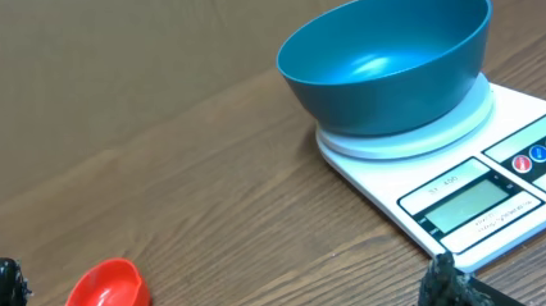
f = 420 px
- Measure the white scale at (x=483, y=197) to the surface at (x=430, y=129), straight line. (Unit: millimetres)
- ~62 mm.
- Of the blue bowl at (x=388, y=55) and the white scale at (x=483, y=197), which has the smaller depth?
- The white scale.
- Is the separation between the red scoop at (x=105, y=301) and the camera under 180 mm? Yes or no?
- No.
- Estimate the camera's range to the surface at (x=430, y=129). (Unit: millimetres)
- ~322 mm.
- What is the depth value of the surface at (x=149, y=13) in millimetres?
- ~543 mm.
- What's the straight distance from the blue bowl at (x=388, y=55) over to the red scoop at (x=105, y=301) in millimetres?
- ~338 mm.
